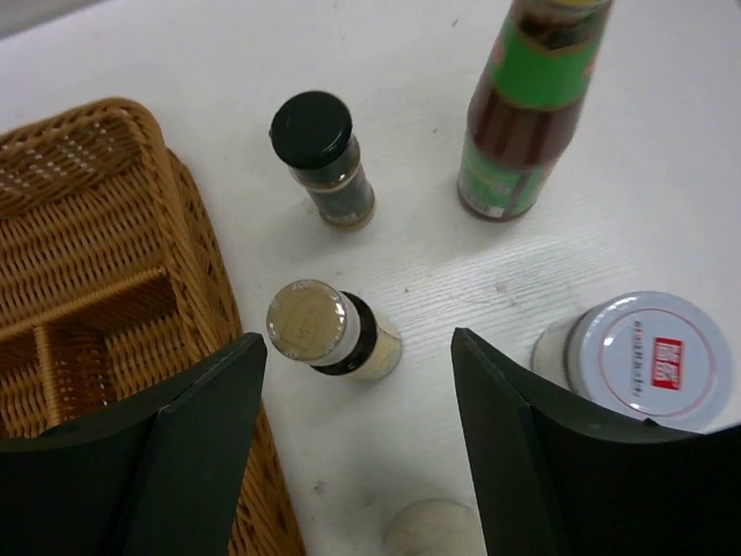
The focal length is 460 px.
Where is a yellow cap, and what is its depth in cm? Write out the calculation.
Location: (307, 313)
Endpoints: (266, 320), (346, 320)
Size in the image = 346 - 266 = 80 px
Real size ≈ 2.7 cm
Distance = focal length * real size / size in the image = 460 * 2.7 / 80 = 15.5 cm
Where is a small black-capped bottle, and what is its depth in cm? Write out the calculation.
Location: (313, 138)
Endpoints: (292, 172), (359, 152)
Size in the image = sqrt((359 - 292)^2 + (172 - 152)^2) = 70 px
Real size ≈ 3.6 cm
Distance = focal length * real size / size in the image = 460 * 3.6 / 70 = 23.7 cm
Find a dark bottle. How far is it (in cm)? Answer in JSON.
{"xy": [528, 95], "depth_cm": 18.0}
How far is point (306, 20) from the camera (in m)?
0.358
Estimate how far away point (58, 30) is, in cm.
38.8
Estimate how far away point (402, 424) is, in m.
0.286
